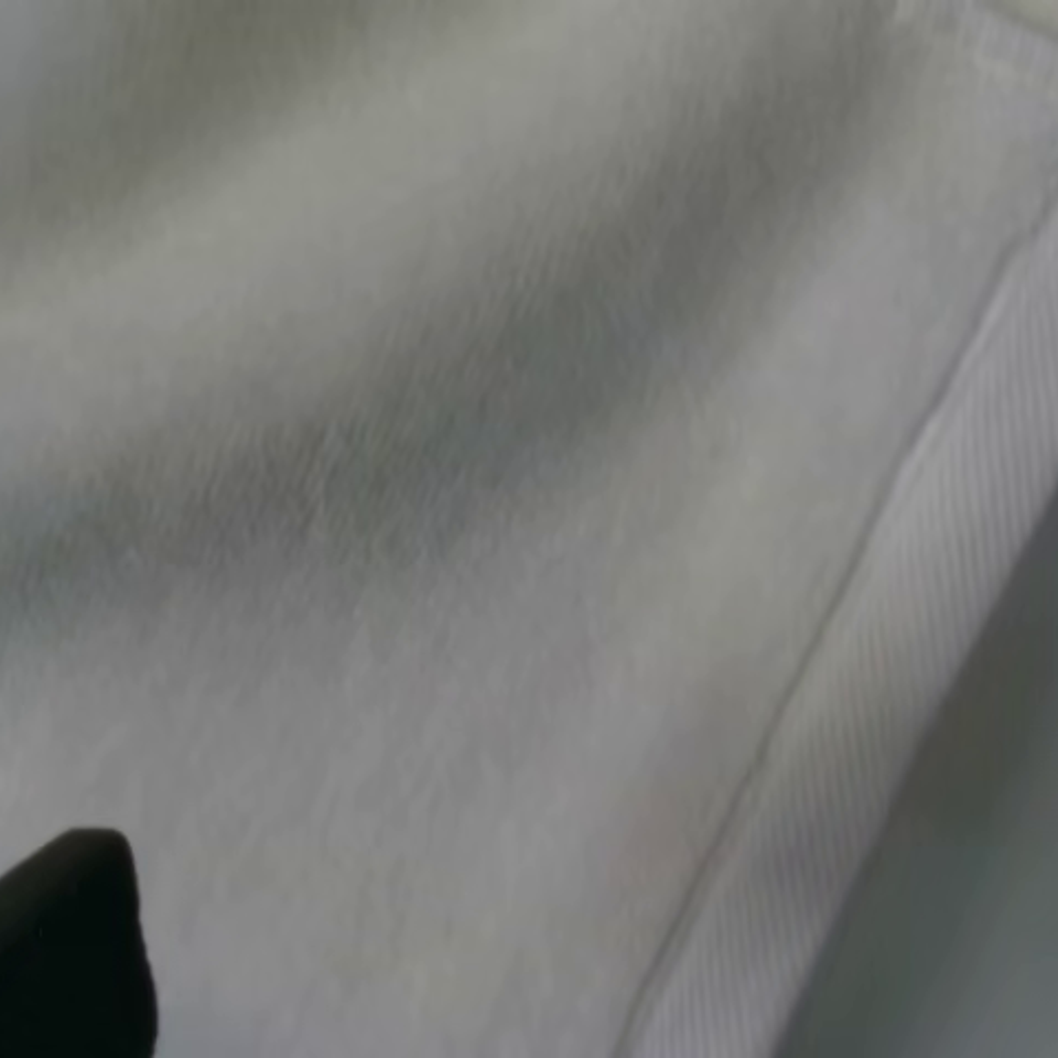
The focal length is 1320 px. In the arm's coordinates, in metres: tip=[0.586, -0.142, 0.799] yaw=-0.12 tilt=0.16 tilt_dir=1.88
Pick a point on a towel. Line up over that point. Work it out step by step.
Towel: pixel (389, 554)
Going straight down, the gripper lands at: (668, 613)
Offset right in the image: about -0.042 m
Offset up in the image: about 0.009 m
Image right, in the arm's axes = (cos(yaw), sin(yaw)) = (cos(-0.12), sin(-0.12)) = (0.993, -0.120)
Image up, in the arm's axes = (-sin(yaw), cos(yaw)) = (0.120, 0.993)
Move = offset right * image right + offset up * image up = -0.042 * (0.993, -0.120) + 0.009 * (0.120, 0.993) = (-0.041, 0.014) m
Target = tip + move = (0.586, -0.142) + (-0.041, 0.014) = (0.545, -0.128) m
Distance to move = sqrt((-0.041)^2 + 0.014^2) = 0.043 m
Lined up already (within 0.02 m)? 0.043 >= 0.02, so no
